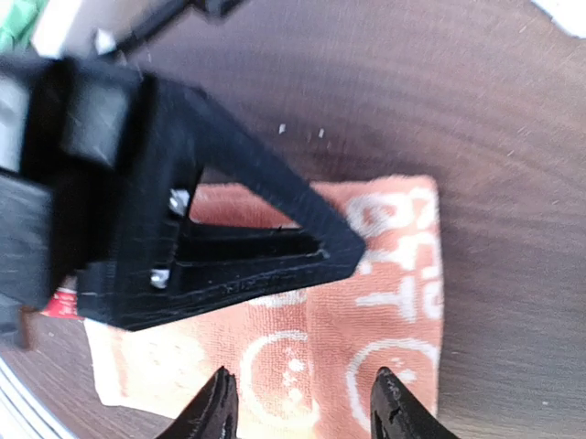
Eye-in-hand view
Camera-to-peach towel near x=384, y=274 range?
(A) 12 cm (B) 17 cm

A

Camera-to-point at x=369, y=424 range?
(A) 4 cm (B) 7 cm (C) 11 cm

C

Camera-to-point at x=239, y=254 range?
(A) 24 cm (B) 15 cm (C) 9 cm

C

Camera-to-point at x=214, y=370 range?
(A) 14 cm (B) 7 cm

A

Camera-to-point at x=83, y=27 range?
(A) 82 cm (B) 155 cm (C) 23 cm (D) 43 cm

C

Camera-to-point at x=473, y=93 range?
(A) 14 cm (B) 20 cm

A

